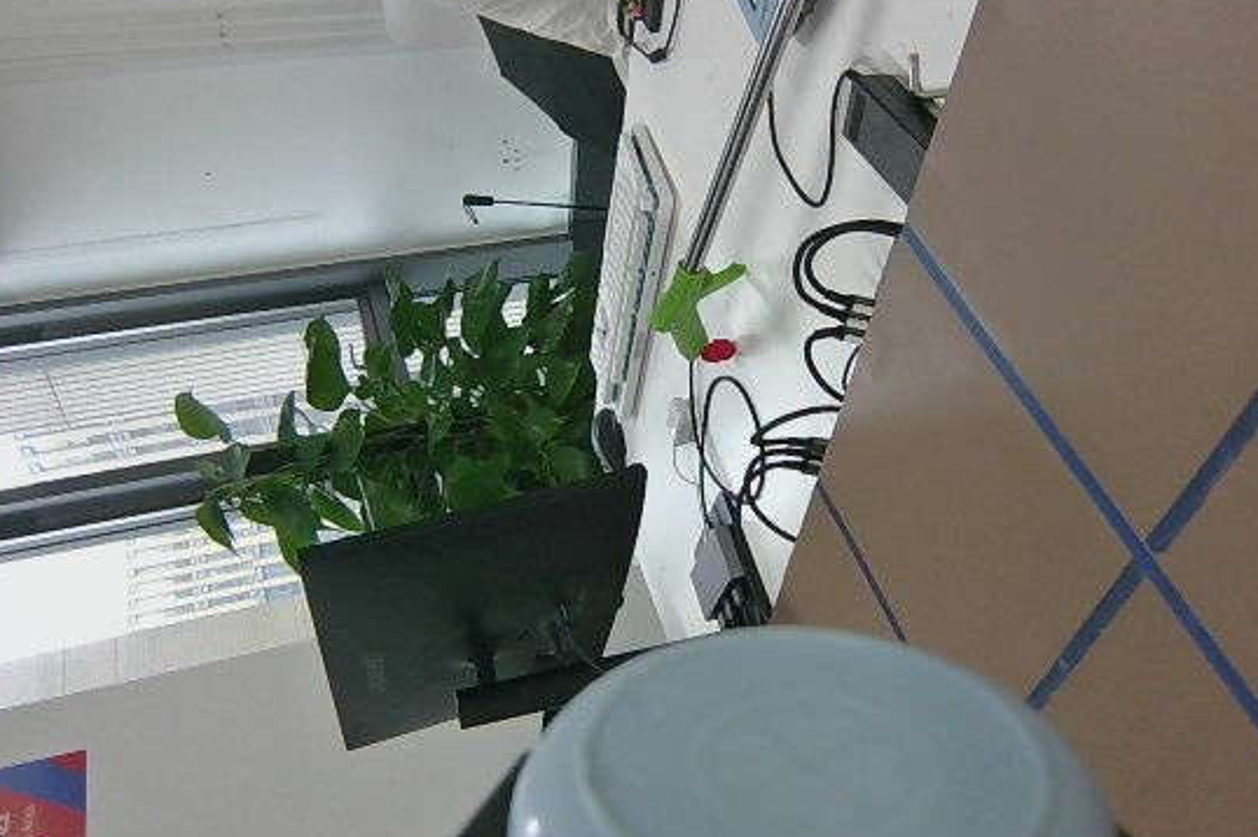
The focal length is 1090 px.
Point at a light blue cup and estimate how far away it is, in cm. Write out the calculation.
Pixel: (761, 791)
Endpoints: (515, 792), (1097, 792)
Size in pixels = 1097 - 515 = 582 px
True size ≈ 6.1 cm
Distance from the camera = focal length * true size / size in pixels = 1090 * 6.1 / 582 = 11.4 cm
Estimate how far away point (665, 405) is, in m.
1.382
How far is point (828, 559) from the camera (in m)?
0.815
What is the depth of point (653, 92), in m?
1.215
